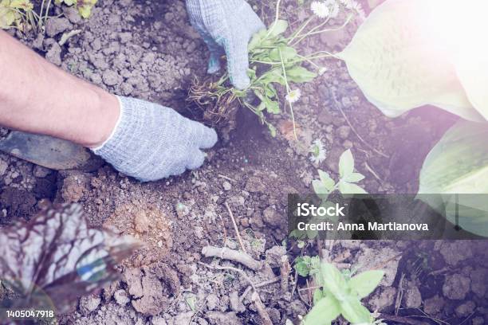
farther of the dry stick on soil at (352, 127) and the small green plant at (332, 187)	The dry stick on soil.
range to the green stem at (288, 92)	79.8 cm.
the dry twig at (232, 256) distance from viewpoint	78.3 cm.
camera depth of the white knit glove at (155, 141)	82.4 cm.
